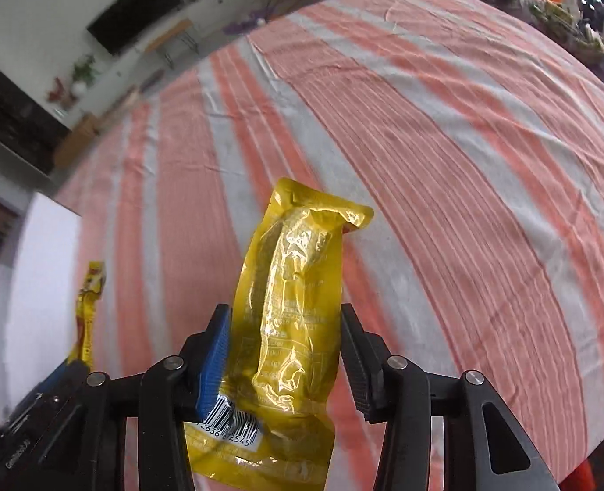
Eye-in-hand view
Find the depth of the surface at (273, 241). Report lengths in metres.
0.121 meters.
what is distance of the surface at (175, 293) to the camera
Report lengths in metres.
0.217 meters.
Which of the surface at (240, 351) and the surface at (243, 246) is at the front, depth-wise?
The surface at (240, 351).
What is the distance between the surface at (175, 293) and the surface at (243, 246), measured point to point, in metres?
0.077 meters.
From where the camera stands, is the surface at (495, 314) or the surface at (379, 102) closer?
The surface at (495, 314).
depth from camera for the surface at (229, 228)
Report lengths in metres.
0.222 meters.
